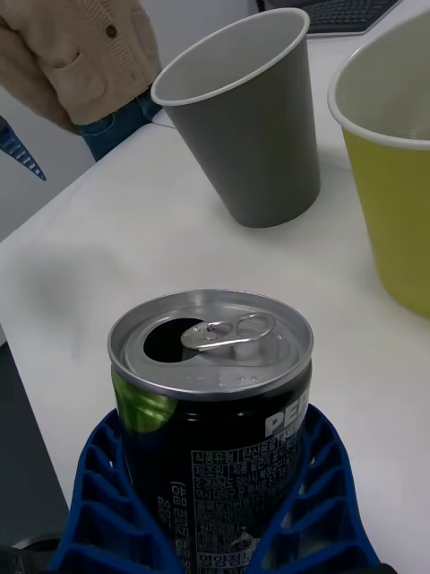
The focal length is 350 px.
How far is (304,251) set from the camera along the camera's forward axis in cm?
49.1

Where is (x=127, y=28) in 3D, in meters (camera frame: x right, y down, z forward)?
(-0.211, -0.658, 0.876)

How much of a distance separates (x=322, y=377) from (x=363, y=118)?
10.24 inches

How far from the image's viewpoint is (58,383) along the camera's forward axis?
0.51 m

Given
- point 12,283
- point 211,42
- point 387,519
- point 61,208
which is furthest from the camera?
point 61,208

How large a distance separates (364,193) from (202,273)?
29.5cm

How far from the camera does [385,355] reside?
0.36 m

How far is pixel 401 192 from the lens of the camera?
248 millimetres

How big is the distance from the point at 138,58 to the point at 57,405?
0.89 metres

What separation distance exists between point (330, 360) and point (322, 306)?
0.07 m

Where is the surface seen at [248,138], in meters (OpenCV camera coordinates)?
(0.045, -0.182, 0.423)

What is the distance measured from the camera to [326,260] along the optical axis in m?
0.47

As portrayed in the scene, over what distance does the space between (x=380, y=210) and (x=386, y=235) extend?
1.27 inches

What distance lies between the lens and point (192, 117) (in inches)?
16.17

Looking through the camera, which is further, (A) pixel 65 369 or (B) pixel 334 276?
(A) pixel 65 369

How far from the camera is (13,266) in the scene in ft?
2.59

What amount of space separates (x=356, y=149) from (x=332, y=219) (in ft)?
0.86

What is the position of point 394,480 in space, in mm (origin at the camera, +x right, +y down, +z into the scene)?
(158, 164, 299)

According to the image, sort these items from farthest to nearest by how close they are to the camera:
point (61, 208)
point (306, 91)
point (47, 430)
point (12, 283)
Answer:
point (61, 208) > point (12, 283) > point (47, 430) > point (306, 91)

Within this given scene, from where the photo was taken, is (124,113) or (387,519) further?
(124,113)

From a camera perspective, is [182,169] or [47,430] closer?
[47,430]

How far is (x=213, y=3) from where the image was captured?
1474 millimetres

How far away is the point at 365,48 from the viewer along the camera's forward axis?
0.30m
